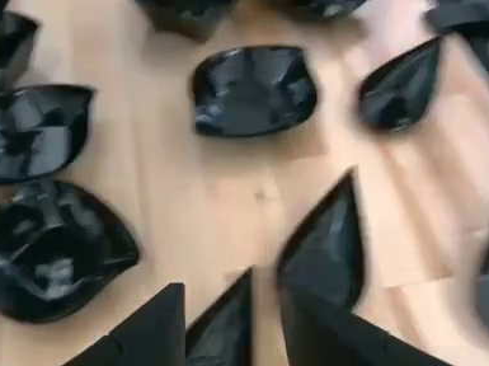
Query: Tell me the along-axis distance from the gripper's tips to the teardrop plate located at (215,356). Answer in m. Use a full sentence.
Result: The remaining forward travel before the fingers are even with the teardrop plate located at (215,356) is 0.081 metres.
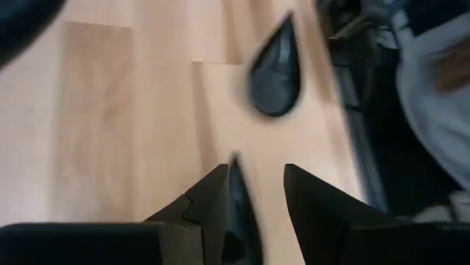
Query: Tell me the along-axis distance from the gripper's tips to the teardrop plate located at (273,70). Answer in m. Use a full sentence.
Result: The remaining forward travel before the fingers are even with the teardrop plate located at (273,70) is 0.112 metres.
